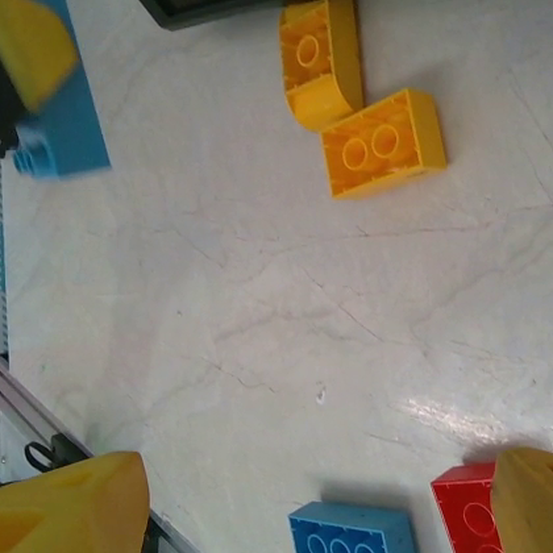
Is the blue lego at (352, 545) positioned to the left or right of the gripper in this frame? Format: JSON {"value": "right"}
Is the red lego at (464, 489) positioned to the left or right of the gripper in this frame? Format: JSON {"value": "right"}
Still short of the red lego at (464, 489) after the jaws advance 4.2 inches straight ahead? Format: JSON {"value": false}
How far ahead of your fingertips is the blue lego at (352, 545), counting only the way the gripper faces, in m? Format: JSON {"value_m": 0.097}
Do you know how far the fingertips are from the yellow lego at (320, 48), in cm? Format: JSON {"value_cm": 19.5}
